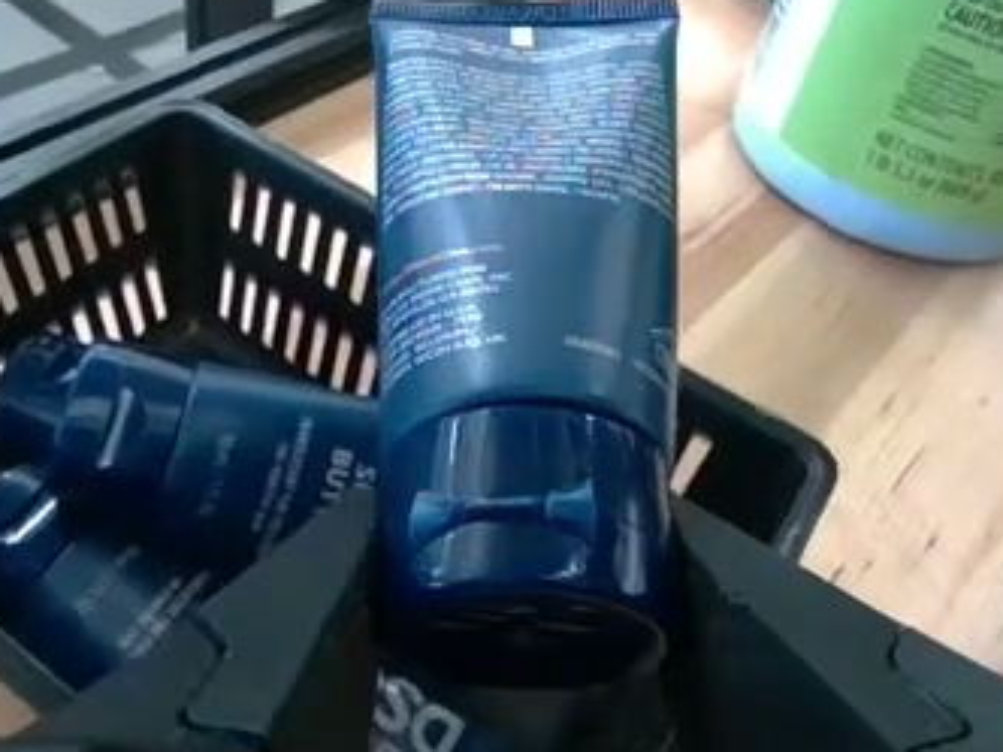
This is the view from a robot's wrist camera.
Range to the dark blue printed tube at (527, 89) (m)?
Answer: It's about 0.104 meters away.
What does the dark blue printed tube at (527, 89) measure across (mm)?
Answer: I'd estimate 30 millimeters.
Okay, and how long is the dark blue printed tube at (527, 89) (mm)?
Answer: Roughly 72 millimeters at its longest.
